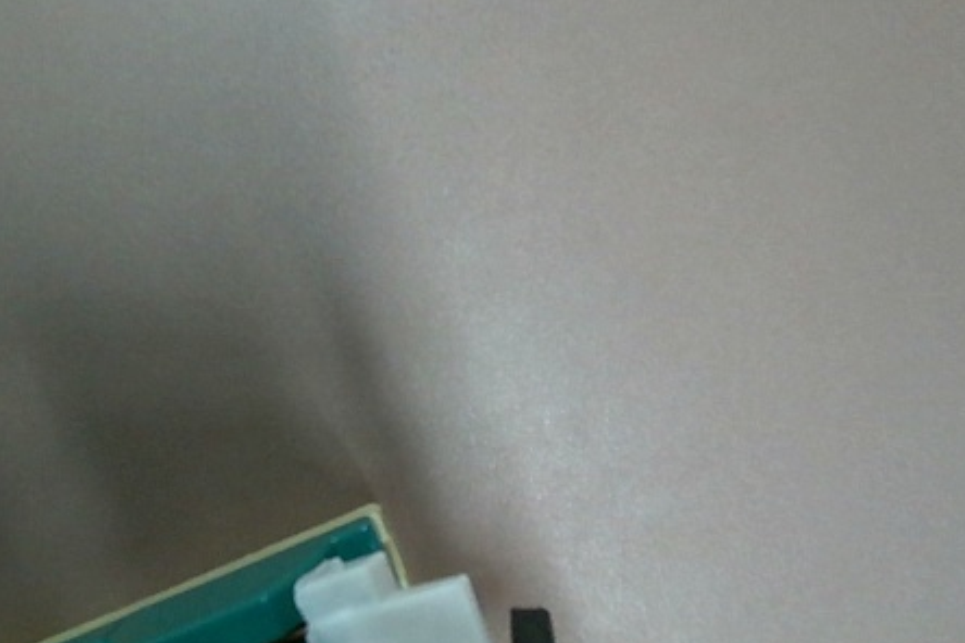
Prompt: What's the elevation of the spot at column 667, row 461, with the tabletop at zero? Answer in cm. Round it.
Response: It's 0 cm up.

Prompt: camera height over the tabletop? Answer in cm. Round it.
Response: It's 19 cm up.

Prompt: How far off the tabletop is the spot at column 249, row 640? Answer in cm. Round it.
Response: Its height is 5 cm.

